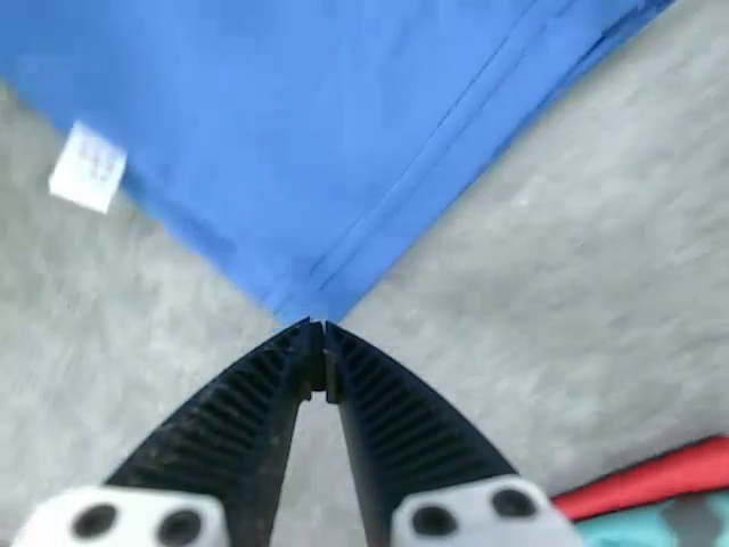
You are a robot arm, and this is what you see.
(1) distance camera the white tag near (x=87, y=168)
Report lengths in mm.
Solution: 152mm, roughly.
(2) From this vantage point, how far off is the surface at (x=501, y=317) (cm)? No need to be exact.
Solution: 18cm, roughly.
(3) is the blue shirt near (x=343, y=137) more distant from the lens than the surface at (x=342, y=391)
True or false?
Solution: true
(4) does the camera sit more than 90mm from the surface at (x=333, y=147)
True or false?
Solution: true
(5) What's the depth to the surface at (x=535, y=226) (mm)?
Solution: Depth: 168mm.
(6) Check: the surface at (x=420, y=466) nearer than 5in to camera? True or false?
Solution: true
